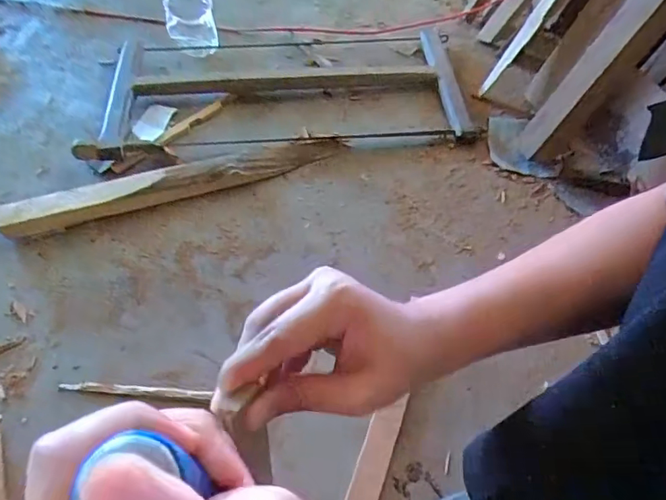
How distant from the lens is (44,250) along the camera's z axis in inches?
25.46

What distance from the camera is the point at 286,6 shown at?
1046 millimetres

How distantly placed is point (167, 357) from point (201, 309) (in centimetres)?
7.4

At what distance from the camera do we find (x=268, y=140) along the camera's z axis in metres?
0.774

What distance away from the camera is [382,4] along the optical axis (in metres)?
1.072

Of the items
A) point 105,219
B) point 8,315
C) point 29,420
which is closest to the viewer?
point 29,420

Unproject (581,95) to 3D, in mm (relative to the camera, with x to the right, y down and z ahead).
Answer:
(349, -216, 696)

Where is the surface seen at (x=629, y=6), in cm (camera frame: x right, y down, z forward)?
(37.2, -30.5, 62.3)

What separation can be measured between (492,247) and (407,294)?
0.146m

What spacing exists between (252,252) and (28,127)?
42.2cm

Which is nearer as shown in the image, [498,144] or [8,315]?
[8,315]

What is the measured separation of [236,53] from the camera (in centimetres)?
90.5

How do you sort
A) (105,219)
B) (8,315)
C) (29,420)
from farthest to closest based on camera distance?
(105,219)
(8,315)
(29,420)

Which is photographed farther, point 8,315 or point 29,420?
point 8,315

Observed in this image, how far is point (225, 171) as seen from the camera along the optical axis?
0.728m

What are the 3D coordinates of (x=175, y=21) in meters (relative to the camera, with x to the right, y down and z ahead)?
(-0.290, -0.421, 0.913)

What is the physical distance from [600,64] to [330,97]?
0.415 m

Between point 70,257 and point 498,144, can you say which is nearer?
point 70,257

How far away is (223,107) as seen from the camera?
83.3 centimetres

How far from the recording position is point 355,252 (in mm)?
670

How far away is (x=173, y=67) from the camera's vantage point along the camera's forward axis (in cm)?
90.1

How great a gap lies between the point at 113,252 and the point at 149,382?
0.192 metres

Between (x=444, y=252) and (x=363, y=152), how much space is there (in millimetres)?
215
